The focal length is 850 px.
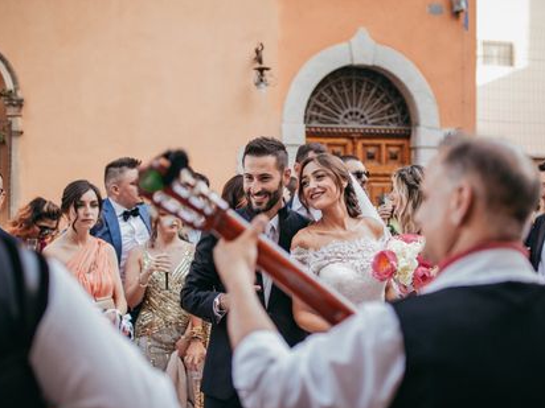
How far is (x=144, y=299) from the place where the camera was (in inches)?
229

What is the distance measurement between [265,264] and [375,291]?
7.70 feet

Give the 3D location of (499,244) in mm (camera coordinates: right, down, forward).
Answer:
(498, 90, 1845)

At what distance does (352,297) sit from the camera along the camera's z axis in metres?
4.33

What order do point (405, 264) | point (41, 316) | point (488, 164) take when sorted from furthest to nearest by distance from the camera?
1. point (405, 264)
2. point (488, 164)
3. point (41, 316)

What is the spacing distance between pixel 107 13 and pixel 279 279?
372 inches

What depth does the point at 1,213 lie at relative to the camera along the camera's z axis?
1086 centimetres

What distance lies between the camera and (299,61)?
1177cm

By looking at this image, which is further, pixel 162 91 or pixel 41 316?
pixel 162 91

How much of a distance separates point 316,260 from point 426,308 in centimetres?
259

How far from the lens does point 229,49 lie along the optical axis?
1146 cm

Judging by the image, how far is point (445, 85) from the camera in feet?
40.9

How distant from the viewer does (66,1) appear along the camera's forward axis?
1084 cm

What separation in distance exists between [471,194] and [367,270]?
2555mm

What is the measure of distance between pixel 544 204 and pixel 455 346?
231 inches

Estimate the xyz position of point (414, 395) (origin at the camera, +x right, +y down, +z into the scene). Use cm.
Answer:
(29, 39, 172)

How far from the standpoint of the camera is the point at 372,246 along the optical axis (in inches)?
177

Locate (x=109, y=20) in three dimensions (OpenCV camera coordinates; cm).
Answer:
(-208, -234, 1098)

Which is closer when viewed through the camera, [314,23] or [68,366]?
[68,366]

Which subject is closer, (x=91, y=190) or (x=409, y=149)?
(x=91, y=190)

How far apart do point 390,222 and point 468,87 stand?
5.93 m

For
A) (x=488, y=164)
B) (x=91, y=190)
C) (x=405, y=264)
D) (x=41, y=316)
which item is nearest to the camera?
(x=41, y=316)

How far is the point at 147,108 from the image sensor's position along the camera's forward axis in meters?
11.1
